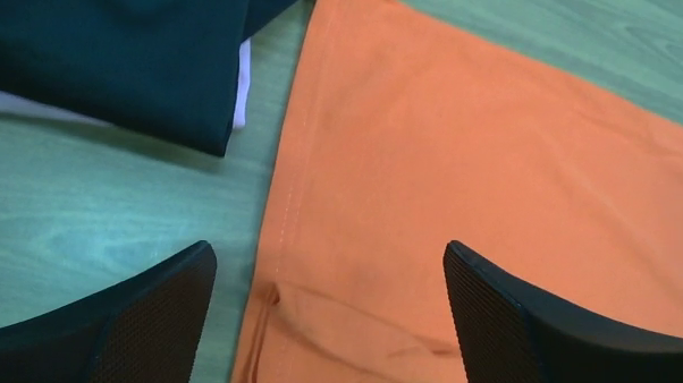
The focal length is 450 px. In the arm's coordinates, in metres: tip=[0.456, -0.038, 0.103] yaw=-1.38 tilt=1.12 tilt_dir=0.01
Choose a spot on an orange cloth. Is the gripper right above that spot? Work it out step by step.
Orange cloth: at (429, 136)
Going straight down, the gripper lands at: (275, 265)
Error right in the image: about 0.092 m
Error up in the image: about 0.079 m
Image right, in the arm's axes = (cos(yaw), sin(yaw)) = (cos(-1.38), sin(-1.38)) = (0.190, -0.982)
Image up, in the arm's axes = (-sin(yaw), cos(yaw)) = (0.982, 0.190)
Move = error right * image right + error up * image up = 0.092 * (0.190, -0.982) + 0.079 * (0.982, 0.190) = (0.095, -0.075) m
Target = tip + move = (0.456, -0.038) + (0.095, -0.075) = (0.551, -0.113) m
Distance to move = sqrt(0.095^2 + (-0.075)^2) = 0.121 m
Lined up (within 0.02 m)? 0.121 >= 0.02, so no
